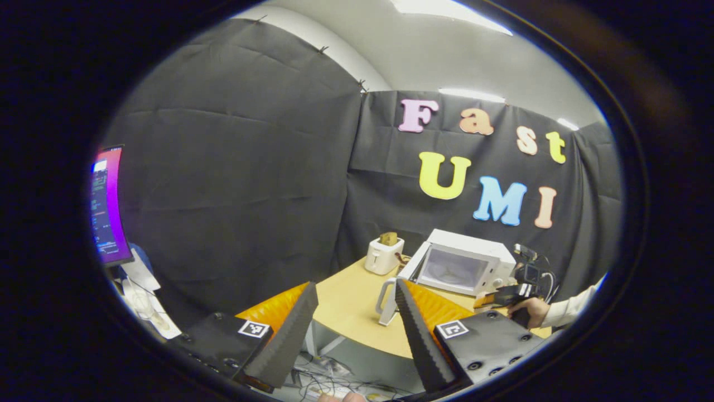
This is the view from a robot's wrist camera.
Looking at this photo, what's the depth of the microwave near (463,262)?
Approx. 79.4 centimeters
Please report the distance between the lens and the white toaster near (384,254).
Approx. 81.2 centimeters
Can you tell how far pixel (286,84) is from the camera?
Approx. 69.4 centimeters
